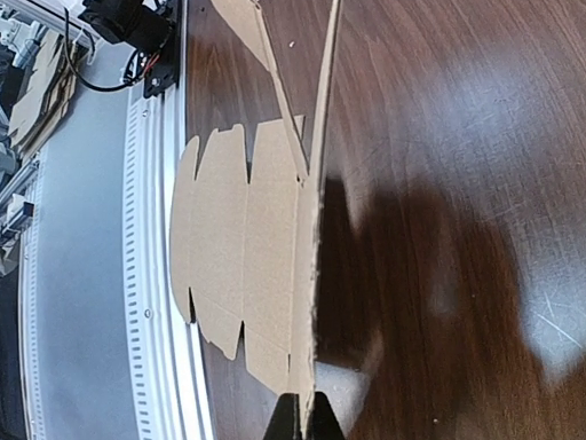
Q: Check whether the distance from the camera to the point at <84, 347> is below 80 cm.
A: Yes.
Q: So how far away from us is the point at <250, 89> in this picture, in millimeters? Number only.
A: 414
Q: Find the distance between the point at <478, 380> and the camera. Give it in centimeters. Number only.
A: 23.3
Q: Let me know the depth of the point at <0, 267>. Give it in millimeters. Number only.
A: 898
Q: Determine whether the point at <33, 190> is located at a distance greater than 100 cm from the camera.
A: No.
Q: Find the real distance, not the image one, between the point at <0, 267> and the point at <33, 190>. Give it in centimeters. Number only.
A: 36.6
